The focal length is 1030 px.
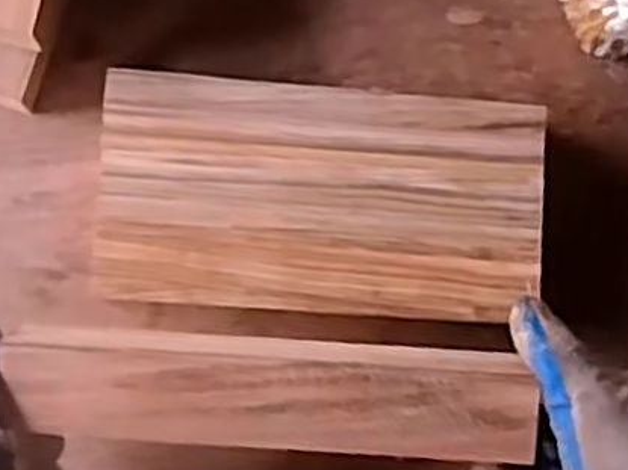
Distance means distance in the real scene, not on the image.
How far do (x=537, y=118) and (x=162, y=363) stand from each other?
26.2cm

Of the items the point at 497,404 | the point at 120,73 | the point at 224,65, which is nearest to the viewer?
the point at 497,404

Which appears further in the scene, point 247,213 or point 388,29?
point 388,29

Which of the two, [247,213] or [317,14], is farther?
[317,14]

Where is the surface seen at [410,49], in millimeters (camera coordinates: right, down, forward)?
(60, -115, 632)

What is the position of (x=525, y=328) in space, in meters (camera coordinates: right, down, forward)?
(0.099, 0.044, 0.482)

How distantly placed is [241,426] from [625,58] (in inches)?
13.72

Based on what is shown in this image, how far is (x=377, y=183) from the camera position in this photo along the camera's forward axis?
0.585m

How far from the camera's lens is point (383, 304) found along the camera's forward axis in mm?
582

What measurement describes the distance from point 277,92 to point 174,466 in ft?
0.740

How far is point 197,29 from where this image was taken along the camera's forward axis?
2.030 ft

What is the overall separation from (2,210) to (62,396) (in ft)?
0.493

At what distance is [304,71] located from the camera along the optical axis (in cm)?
62.8

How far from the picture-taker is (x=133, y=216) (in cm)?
56.6

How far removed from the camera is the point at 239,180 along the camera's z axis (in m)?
0.569

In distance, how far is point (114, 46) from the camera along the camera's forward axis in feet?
1.998

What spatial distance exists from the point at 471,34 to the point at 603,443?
28.8 cm

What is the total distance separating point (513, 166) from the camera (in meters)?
0.594

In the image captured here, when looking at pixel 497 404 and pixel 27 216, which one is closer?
pixel 497 404

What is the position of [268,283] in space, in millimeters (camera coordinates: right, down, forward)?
(-25, 26, 563)

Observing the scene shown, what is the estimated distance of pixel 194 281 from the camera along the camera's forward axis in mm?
565

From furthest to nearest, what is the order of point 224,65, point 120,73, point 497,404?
1. point 224,65
2. point 120,73
3. point 497,404

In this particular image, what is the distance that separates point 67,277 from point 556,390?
28.5cm
